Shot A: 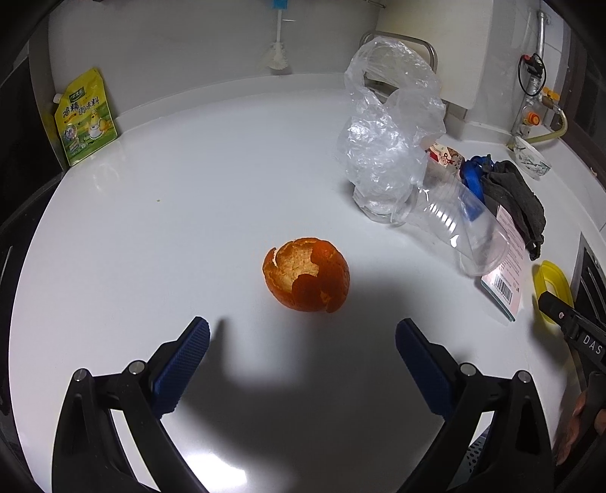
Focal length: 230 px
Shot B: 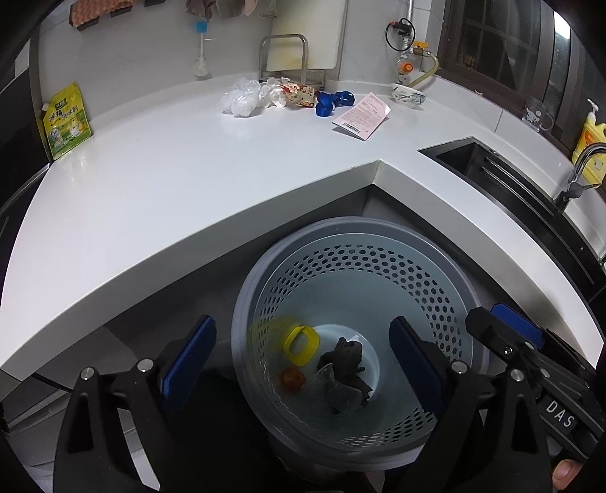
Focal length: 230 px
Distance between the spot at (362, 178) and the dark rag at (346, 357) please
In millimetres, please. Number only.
301

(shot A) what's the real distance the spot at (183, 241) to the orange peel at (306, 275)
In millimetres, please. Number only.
105

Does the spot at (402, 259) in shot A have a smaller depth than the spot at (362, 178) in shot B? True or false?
true

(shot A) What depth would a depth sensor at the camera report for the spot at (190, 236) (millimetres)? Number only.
165

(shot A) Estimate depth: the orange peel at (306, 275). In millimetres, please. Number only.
117

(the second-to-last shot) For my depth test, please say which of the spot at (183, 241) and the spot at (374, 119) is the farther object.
spot at (183, 241)

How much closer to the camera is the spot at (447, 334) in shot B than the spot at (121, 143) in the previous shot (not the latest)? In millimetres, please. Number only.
41

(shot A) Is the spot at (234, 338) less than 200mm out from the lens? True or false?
true

